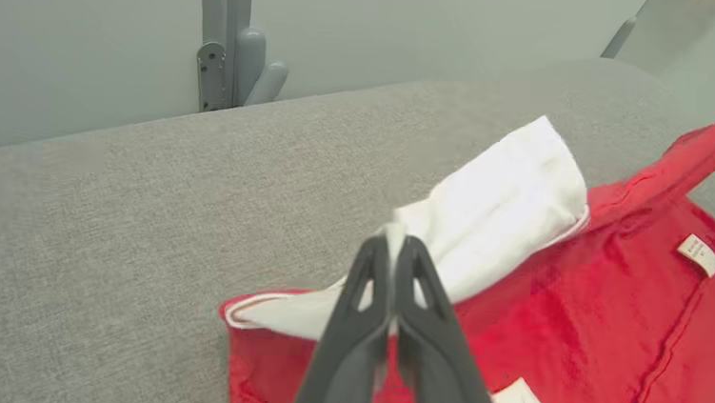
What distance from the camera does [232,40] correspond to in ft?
2.02

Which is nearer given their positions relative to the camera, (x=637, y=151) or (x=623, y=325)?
(x=623, y=325)

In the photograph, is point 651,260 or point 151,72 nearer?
point 651,260

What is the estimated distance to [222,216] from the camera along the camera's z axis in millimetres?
295

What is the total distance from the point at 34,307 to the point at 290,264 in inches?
5.12

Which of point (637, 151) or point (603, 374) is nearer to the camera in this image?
point (603, 374)

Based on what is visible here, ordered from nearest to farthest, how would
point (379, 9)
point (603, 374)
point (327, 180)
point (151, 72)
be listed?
1. point (603, 374)
2. point (327, 180)
3. point (151, 72)
4. point (379, 9)

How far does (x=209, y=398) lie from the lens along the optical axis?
21.7 cm

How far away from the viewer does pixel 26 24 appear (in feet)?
1.59

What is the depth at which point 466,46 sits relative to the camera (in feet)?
2.80

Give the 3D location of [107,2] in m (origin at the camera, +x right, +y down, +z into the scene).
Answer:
(-0.265, -0.211, 0.509)

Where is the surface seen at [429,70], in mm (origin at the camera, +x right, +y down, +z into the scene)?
(131, -235, 847)

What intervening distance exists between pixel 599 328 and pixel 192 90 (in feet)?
1.84

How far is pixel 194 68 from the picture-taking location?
61.6cm

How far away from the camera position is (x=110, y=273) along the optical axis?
0.25 metres

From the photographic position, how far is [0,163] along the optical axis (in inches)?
11.68

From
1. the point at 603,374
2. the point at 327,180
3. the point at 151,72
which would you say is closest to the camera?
the point at 603,374

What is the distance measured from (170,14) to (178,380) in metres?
0.47

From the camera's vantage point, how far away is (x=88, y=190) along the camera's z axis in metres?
0.29

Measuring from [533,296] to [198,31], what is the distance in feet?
1.63

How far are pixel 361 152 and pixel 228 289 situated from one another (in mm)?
161

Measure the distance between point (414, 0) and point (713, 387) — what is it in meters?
0.62

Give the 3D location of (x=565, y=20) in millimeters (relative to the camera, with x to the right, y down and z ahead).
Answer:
(419, -365, 935)
